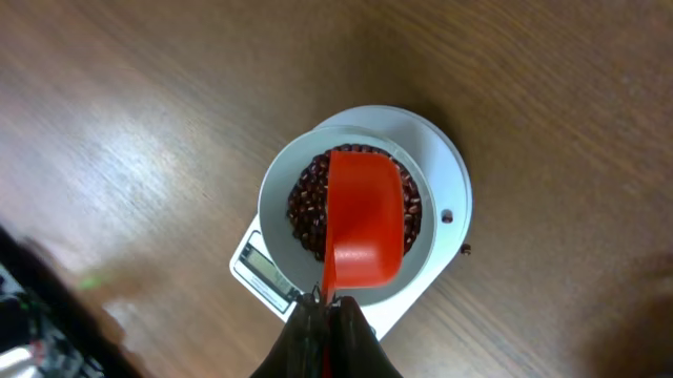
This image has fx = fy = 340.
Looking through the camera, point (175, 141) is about 36 cm away.
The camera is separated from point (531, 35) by 25 cm.
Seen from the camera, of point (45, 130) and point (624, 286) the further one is point (45, 130).
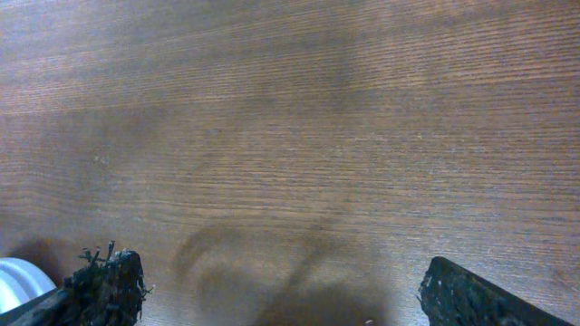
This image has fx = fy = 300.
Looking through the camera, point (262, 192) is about 23 cm away.
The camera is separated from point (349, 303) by 21 cm.
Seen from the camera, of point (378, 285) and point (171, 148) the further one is point (171, 148).
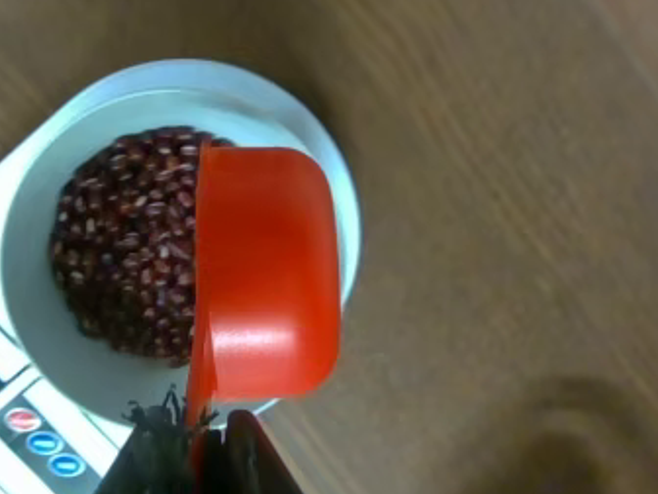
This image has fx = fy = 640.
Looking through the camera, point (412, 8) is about 31 cm away.
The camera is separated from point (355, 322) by 32 cm.
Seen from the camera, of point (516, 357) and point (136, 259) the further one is point (516, 357).
